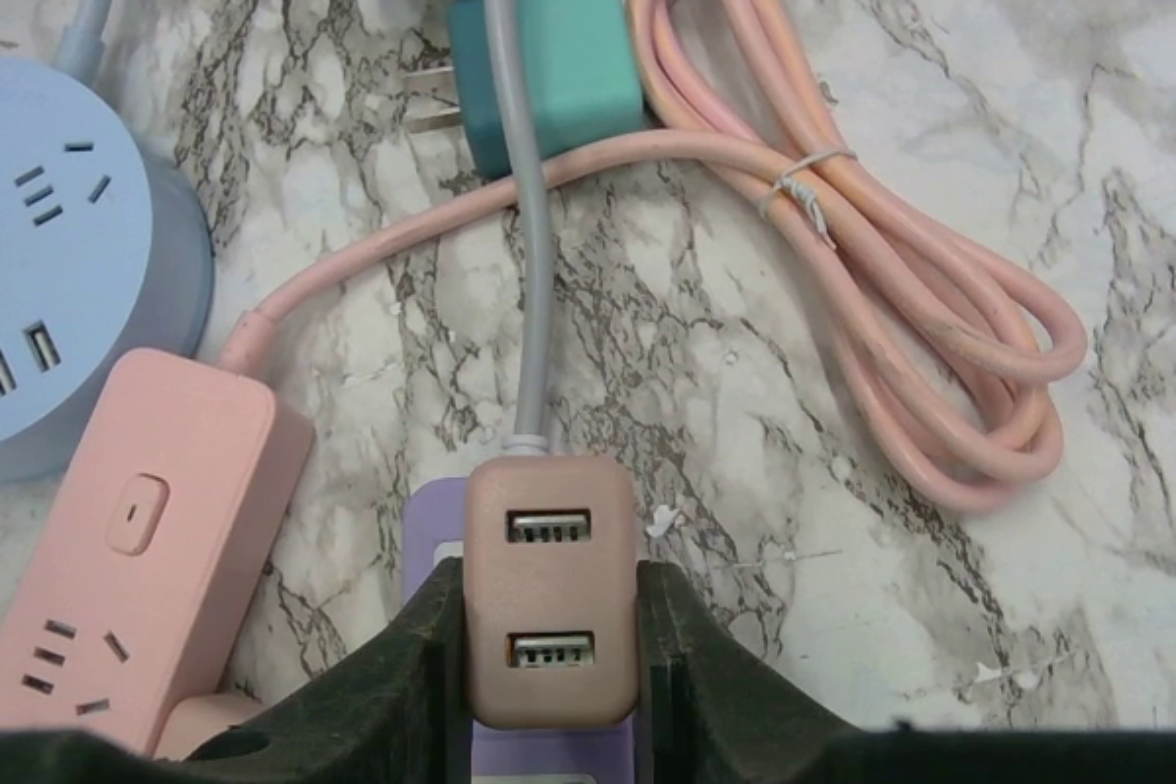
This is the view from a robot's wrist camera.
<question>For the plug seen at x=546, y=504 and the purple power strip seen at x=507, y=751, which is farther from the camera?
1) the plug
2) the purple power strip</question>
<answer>2</answer>
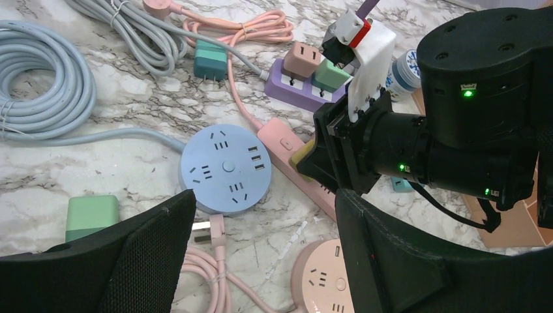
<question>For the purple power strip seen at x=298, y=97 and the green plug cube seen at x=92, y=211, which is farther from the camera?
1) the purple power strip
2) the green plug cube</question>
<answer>1</answer>
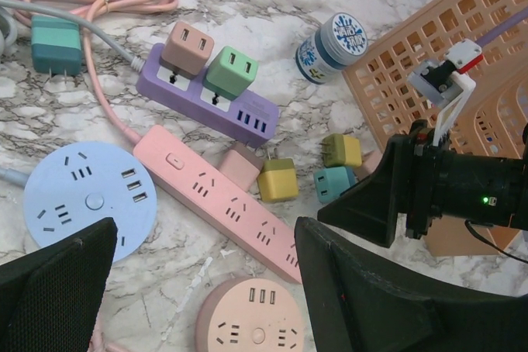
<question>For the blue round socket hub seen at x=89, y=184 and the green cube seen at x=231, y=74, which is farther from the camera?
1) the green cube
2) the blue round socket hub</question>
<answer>1</answer>
